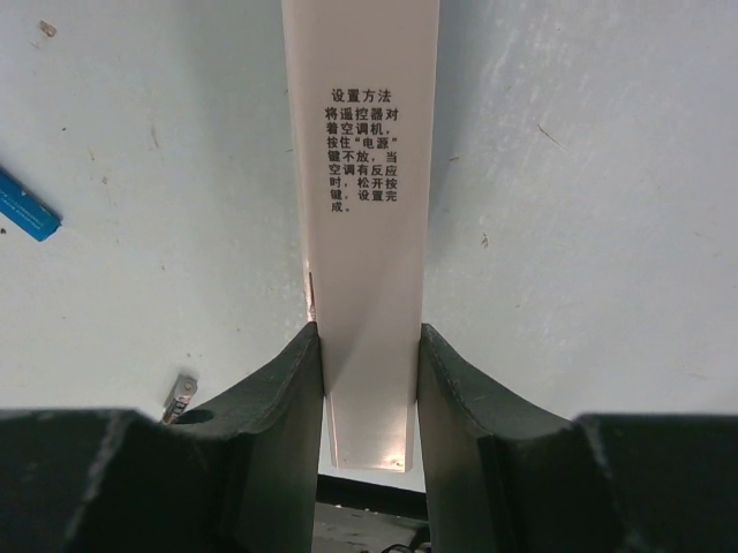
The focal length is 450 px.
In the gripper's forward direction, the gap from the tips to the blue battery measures 4 centimetres.
